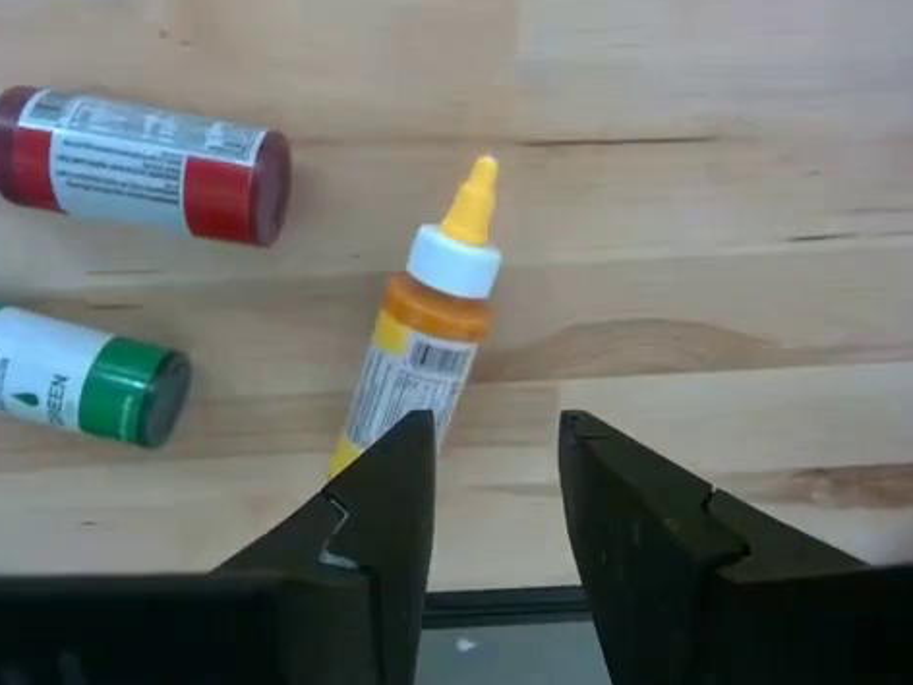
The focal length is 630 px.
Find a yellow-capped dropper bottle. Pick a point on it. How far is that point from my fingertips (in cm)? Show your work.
Where the fingertips would meet: pixel (509, 444), depth ≈ 10.9 cm
Yellow-capped dropper bottle: pixel (420, 341), depth ≈ 18.8 cm
Ahead = object depth - fingertip depth = 18.8 - 10.9 = 7.9 cm
Right of the fingertips ≈ -1.9 cm
Down from the fingertips ≈ -1.7 cm
Straight-line distance = sqrt(ahead^2 + right^2 + down^2) = sqrt(7.9^2 + (-1.9)^2 + (-1.7)^2) = 8.3 cm
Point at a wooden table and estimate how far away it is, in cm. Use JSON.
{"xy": [763, 206], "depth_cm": 20.6}
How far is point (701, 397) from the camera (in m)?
0.23
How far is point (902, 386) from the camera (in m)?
0.23
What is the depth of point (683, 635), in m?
0.07
